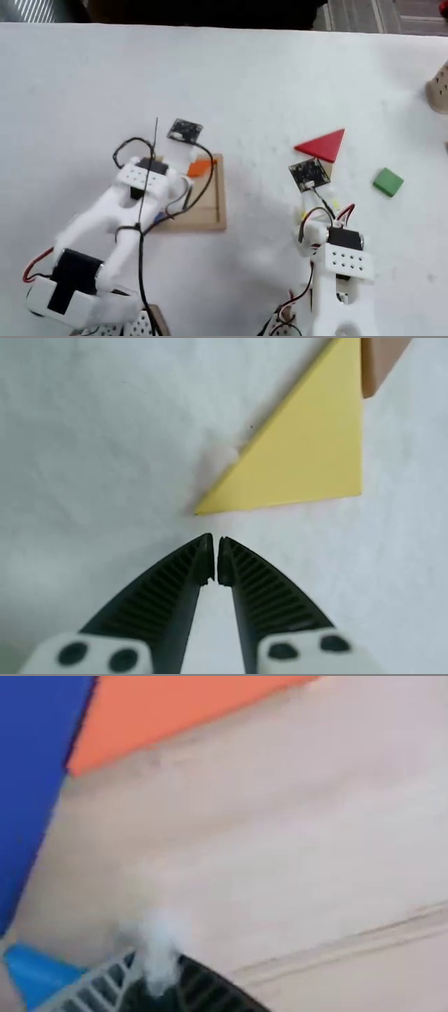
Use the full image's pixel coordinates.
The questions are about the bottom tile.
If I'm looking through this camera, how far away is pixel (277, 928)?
I'd estimate 12.3 cm.

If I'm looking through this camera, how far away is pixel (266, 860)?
I'd estimate 11.8 cm.

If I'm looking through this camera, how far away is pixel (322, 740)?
I'd estimate 11.0 cm.

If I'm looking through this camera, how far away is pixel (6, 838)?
I'd estimate 10.8 cm.

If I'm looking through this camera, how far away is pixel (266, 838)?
I'd estimate 11.6 cm.

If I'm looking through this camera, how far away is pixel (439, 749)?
I'd estimate 11.3 cm.

